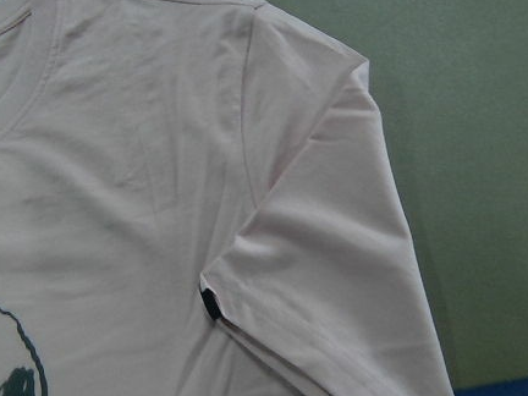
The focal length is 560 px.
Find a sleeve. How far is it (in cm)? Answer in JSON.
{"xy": [315, 286], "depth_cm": 26.9}
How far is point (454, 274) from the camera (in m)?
0.263
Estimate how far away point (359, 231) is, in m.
0.271
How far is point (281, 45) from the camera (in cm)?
30.7
